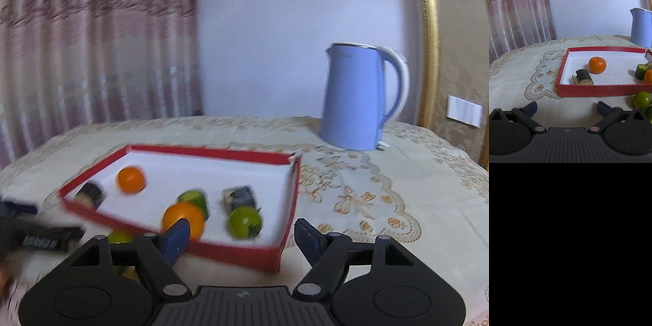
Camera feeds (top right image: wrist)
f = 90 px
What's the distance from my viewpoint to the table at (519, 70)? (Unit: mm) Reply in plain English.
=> Judging by eye, the table at (519, 70) is 293 millimetres from the camera.
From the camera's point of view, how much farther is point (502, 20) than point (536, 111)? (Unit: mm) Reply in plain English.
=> Along the optical axis, point (502, 20) is offset behind point (536, 111) by 349 millimetres.
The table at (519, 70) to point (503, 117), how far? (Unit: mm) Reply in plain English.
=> The distance from the table at (519, 70) to point (503, 117) is 266 millimetres.
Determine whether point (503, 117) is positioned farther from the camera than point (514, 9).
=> No
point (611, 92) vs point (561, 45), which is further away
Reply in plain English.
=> Looking at point (611, 92) and point (561, 45), the one further back is point (561, 45).
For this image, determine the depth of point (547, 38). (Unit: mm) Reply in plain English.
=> The distance from the camera to point (547, 38) is 1116 millimetres.
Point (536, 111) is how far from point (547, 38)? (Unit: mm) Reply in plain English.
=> The distance of point (547, 38) from point (536, 111) is about 1169 millimetres.
